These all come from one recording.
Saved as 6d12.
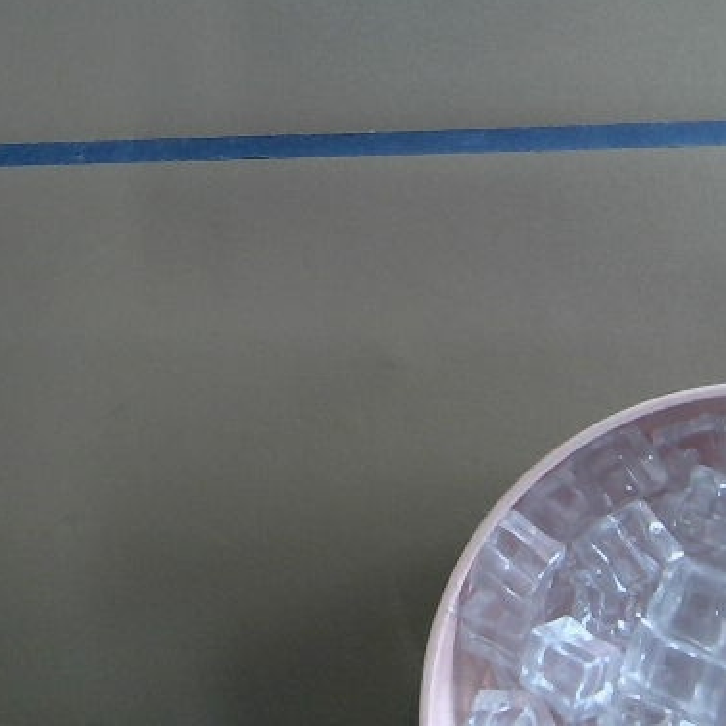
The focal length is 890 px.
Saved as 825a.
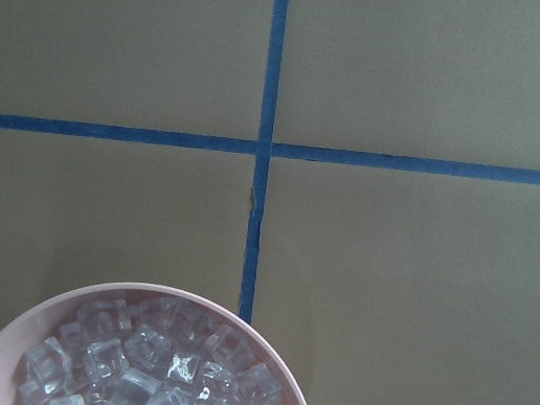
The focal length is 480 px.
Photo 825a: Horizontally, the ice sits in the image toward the left.
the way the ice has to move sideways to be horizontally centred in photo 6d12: left.
